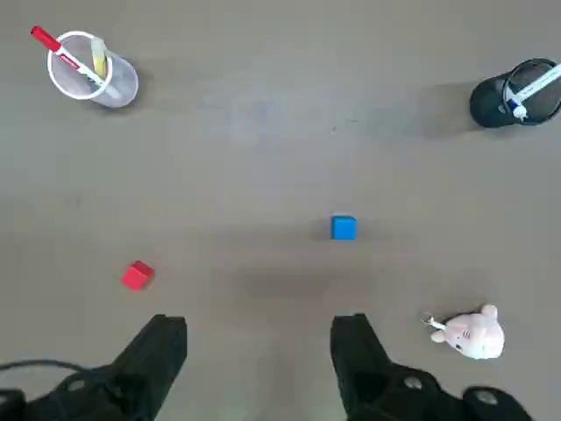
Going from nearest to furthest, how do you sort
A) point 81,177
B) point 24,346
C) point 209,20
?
point 209,20, point 81,177, point 24,346

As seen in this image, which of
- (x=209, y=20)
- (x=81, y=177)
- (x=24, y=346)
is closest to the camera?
(x=209, y=20)

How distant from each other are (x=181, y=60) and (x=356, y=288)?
0.497 m

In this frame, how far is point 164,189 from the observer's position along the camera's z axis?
590mm

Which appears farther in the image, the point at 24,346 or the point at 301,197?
the point at 24,346

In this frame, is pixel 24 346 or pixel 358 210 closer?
pixel 358 210

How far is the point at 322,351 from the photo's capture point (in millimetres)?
636

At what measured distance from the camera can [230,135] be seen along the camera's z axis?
576 mm

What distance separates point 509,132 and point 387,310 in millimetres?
378

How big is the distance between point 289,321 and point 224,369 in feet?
0.517

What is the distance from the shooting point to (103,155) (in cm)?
58.2

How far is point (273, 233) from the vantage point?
60.2 centimetres

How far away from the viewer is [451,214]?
1.963 ft

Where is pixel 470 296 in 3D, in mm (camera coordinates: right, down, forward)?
(345, 153, 621)

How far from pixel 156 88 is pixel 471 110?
1.752ft

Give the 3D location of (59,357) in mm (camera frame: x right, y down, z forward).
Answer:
(-425, 272, 638)

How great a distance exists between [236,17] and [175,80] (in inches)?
5.63

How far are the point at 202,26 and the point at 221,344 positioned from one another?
55.8 centimetres

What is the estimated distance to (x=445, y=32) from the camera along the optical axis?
555 millimetres

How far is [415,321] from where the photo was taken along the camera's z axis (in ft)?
2.063

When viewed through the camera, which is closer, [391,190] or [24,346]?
[391,190]

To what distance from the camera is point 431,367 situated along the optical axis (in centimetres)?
64.5

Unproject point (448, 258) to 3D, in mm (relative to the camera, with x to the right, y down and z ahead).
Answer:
(299, 80, 610)
